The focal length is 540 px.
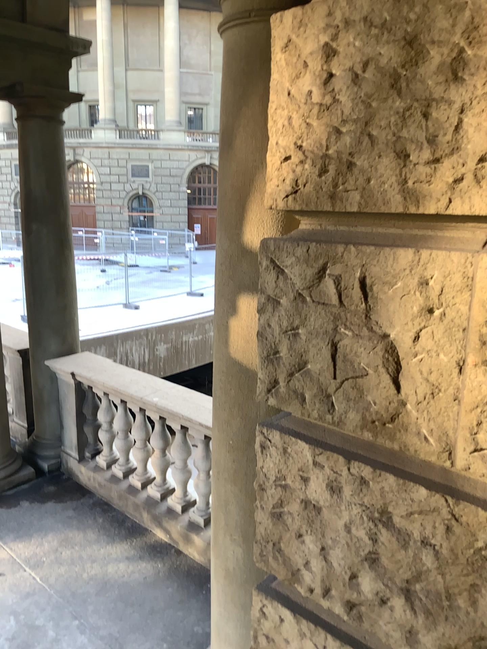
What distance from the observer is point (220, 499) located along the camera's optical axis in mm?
2205

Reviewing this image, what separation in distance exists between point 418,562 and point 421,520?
0.10 m

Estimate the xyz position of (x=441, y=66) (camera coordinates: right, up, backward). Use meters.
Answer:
(0.37, 0.47, -1.01)

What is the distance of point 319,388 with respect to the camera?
4.32ft

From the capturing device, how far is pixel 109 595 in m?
3.17

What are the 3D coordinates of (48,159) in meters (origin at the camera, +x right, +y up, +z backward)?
(-1.54, 1.25, -4.27)

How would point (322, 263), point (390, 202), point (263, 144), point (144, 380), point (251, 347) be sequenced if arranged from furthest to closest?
1. point (144, 380)
2. point (251, 347)
3. point (263, 144)
4. point (322, 263)
5. point (390, 202)

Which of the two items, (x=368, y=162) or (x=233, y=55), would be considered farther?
(x=233, y=55)

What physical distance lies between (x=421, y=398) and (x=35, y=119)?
3995mm

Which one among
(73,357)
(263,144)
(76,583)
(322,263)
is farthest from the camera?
(73,357)

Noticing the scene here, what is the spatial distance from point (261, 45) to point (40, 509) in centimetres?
366

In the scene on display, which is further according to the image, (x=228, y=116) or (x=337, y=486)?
(x=228, y=116)

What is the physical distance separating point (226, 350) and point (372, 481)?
2.96ft

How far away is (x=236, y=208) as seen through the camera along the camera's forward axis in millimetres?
1931

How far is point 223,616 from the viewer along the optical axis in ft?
7.37

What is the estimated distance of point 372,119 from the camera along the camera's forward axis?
1.12 m

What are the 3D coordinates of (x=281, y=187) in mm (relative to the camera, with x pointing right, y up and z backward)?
(95, 315, -1304)

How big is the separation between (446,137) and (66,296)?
13.1 ft

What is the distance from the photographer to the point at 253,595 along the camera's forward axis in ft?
5.35

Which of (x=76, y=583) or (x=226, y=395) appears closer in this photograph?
(x=226, y=395)

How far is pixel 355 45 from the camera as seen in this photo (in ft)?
3.68

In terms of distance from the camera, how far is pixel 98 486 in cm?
418

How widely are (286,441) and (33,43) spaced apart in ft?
12.7
